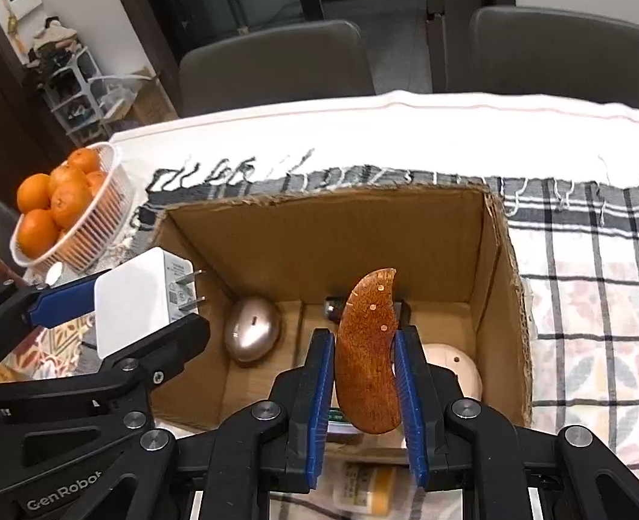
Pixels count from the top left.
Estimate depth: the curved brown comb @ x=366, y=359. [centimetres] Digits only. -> 11.8
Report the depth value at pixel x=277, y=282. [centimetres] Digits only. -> 32.5
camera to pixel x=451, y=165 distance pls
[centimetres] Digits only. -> 41.5
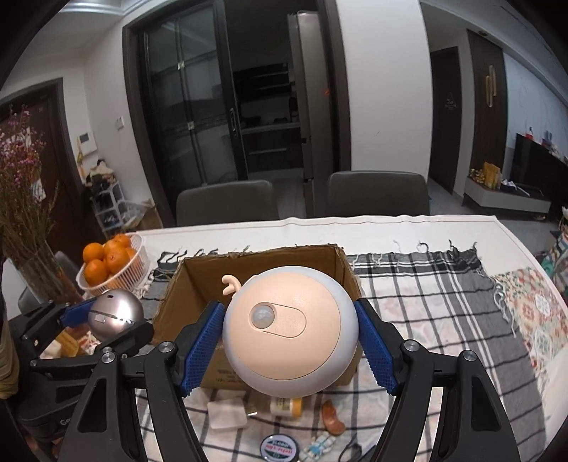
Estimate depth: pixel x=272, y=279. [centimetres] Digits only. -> 10.6
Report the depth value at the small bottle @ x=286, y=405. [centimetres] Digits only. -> 22.1
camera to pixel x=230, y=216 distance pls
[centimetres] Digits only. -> 70.0
